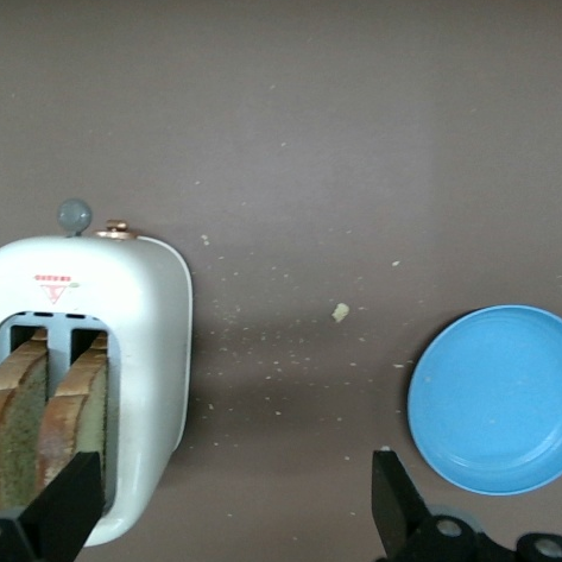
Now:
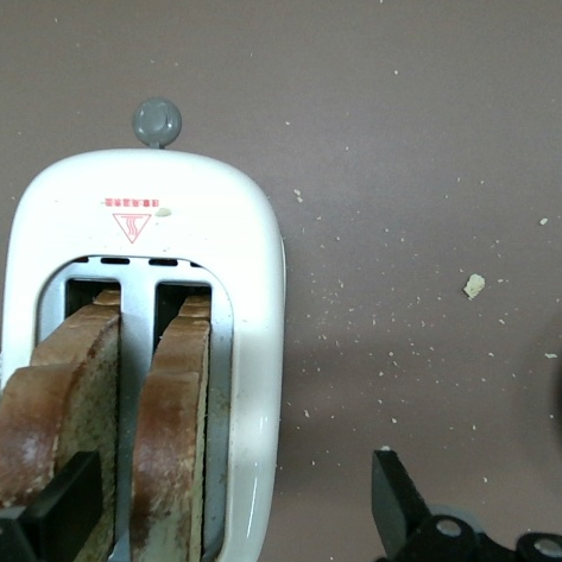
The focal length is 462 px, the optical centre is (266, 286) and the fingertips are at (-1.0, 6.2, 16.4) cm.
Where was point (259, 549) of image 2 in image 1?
[143, 501]
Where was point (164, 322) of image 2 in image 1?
[77, 355]
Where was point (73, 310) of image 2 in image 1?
[17, 345]
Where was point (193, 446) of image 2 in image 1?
[72, 440]
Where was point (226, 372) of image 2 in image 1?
[117, 388]
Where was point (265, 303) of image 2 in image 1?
[143, 344]
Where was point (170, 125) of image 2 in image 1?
[83, 218]
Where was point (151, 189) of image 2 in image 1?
[66, 269]
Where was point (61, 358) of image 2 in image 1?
[1, 385]
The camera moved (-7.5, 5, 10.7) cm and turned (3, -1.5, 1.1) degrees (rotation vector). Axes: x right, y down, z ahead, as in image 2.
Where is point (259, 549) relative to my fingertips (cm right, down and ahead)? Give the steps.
Same point in image 1: (143, 501)
Lens distortion: small
With the camera's turn undone = (143, 501) rotated by (-3, 1.5, -1.1) degrees = (157, 532)
Disparity in x = 157 - 259 = -102 px
Pixels from centre = 157 - 266 = -109 px
Depth = (focal length × move right - pixels from centre × move ahead) / disparity = (462 × (-7.5) - (-109) × 10.7) / (-102) = (-3465 - (-1166.3)) / (-102) = -2298.7 / (-102) = 22.5 cm
Right of the camera = (x - centre x) × depth / focal length = (259 - 266) × 22.5 / 462 = -0.3 cm
Down from the camera = (y - centre y) × depth / focal length = (549 - 286) × 22.5 / 462 = 12.8 cm
From the fingertips = (right, down, depth) - fingertips = (-0.3, 12.8, 22.5) - (-1.0, 6.2, 16.4) = (0.7, 6.6, 6.1) cm
Between the fingers? no
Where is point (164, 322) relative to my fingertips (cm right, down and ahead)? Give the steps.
Same point in image 1: (77, 355)
Lens distortion: small
With the camera's turn undone = (77, 355) rotated by (-3, 1.5, -1.1) degrees = (91, 383)
Disparity in x = 91 - 164 = -73 px
Pixels from centre = 91 - 266 = -175 px
Depth = (focal length × move right - pixels from centre × move ahead) / disparity = (462 × (-7.5) - (-175) × 10.7) / (-73) = (-3465 - (-1872.5)) / (-73) = -1592.5 / (-73) = 21.8 cm
Right of the camera = (x - centre x) × depth / focal length = (164 - 266) × 21.8 / 462 = -4.8 cm
Down from the camera = (y - centre y) × depth / focal length = (322 - 286) × 21.8 / 462 = 1.7 cm
From the fingertips = (right, down, depth) - fingertips = (-4.8, 1.7, 21.8) - (-1.0, 6.2, 16.4) = (-3.8, -4.5, 5.4) cm
Between the fingers? no
